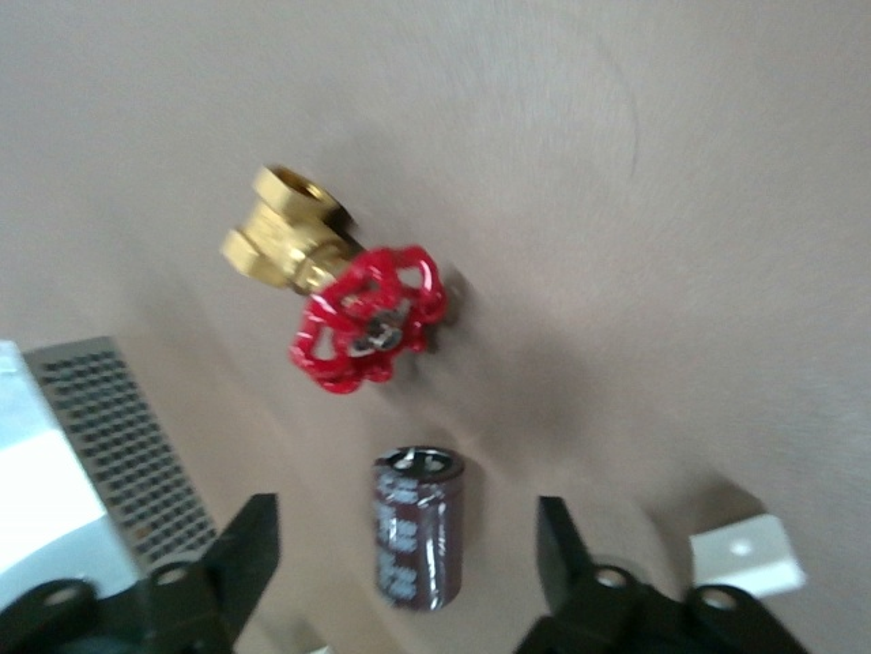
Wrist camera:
I'm wondering whether the dark brown capacitor at pixel <418, 480> is less wide than 70 mm. (yes/no)
Answer:
yes
What's the grasp width for the red valve wheel at pixel <376, 314>? Tell me briefly.
Answer:
Around 48 mm, I'd say.
I'd like the real length of the dark brown capacitor at pixel <418, 480>, please. Tell me briefly.
Answer:
It comes to about 51 mm.
Depth to the dark brown capacitor at pixel <418, 480>, please. Tell me briefly.
Answer:
It's 163 mm away.
Depth reading at the red valve wheel at pixel <376, 314>? Tell me briefly.
Answer:
About 145 mm.
Where along the depth axis is the brass valve at pixel <286, 245>, counting from the camera? Tell me briefly.
Answer:
The camera is 165 mm from the brass valve at pixel <286, 245>.
Length of the straight line joining the brass valve at pixel <286, 245> and the dark brown capacitor at pixel <418, 480>? Tell me briefly.
Answer:
Around 84 mm.
